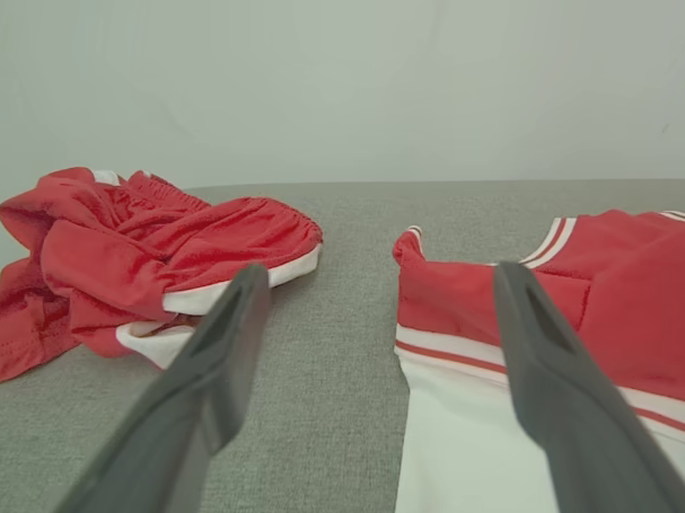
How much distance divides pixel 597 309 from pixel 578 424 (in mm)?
195

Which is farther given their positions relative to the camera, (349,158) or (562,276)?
(349,158)

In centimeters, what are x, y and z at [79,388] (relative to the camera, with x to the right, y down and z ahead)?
(-14.3, 7.2, 30.2)

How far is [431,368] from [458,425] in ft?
0.109

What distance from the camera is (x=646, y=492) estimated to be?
6.0cm

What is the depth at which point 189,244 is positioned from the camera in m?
0.329

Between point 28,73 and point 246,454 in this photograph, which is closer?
point 246,454

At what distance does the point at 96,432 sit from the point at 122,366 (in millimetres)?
46

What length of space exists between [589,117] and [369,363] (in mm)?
496

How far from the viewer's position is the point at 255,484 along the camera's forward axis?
239 mm

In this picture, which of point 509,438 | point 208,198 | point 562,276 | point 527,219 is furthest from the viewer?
point 208,198

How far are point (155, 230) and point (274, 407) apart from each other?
0.161m

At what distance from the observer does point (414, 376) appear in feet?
0.887

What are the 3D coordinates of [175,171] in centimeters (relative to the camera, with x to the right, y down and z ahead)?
(-21.4, -11.0, 72.0)

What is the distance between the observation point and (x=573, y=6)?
580 mm

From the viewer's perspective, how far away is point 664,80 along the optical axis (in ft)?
1.977

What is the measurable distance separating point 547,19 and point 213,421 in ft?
2.073

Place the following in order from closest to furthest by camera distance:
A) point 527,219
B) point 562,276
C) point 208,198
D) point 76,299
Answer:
point 562,276
point 76,299
point 527,219
point 208,198

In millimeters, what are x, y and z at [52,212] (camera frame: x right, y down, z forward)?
(-173, -26, 335)

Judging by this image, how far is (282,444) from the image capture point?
0.253 m

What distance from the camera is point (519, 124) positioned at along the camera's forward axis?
644mm

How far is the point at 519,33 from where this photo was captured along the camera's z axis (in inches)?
23.59

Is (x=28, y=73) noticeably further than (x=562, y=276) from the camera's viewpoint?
Yes
